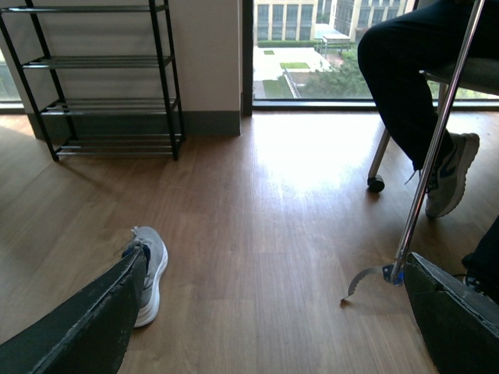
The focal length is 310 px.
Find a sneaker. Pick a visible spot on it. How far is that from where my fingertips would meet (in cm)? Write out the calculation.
Where the fingertips would meet: pixel (274, 260), depth ≈ 10.0 cm
Sneaker: pixel (447, 179), depth ≈ 87.2 cm
Forward = object depth − fingertip depth = 87.2 − 10.0 = 77.2 cm
Right of the fingertips ≈ 55.4 cm
Down from the fingertips ≈ -5.4 cm
Distance = √(forward² + right² + down²) = √(77.2² + 55.4² + (-5.4)²) = 95.2 cm
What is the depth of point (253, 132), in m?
1.460
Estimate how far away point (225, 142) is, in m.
1.368
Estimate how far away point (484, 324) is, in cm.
6.9
